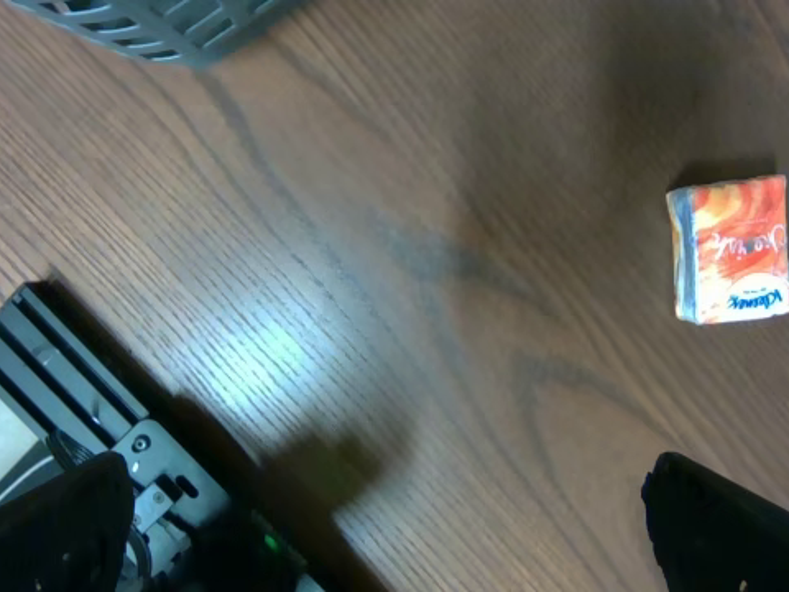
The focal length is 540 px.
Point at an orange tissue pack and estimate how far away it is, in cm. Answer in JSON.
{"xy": [729, 214], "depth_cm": 26.9}
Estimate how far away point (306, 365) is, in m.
0.319
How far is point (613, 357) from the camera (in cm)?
31.0
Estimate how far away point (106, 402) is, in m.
0.308
